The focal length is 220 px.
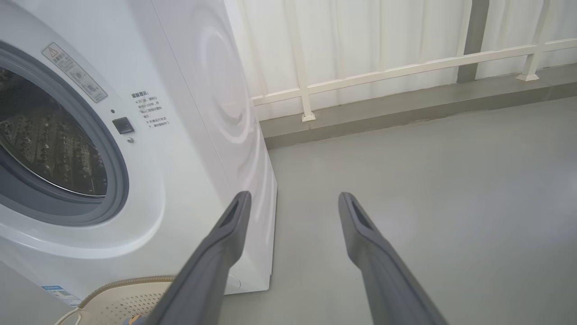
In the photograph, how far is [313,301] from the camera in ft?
1.685

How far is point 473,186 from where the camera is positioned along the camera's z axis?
0.684m

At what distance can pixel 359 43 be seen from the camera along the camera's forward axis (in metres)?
1.064

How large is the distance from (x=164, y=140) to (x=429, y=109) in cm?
117.3

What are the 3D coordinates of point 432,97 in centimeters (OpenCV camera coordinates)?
(74.9, -42.8, 112.6)

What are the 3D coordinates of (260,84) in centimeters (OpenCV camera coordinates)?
(-14.8, -52.0, 120.1)

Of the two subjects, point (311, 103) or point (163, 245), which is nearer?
point (163, 245)

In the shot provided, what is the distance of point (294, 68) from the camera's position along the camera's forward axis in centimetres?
114.8

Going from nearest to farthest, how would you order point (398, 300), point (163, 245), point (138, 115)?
point (398, 300) < point (138, 115) < point (163, 245)

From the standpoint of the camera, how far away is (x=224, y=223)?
0.089 meters

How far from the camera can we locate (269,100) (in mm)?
1193

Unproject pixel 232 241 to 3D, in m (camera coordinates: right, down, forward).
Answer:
(-0.020, 0.022, 0.082)

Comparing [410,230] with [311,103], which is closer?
[410,230]

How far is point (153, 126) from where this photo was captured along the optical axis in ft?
0.954

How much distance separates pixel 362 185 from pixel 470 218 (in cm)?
32.2

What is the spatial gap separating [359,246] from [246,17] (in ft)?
4.132

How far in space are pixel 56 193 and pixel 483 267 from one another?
37.78 inches

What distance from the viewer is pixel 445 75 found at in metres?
1.203

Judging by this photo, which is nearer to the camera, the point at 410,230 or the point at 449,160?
the point at 410,230

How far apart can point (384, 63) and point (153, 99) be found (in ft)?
3.833

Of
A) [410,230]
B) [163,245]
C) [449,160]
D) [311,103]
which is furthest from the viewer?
[311,103]

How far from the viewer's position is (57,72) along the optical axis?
0.270m

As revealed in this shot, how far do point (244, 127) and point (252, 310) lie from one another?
445 mm
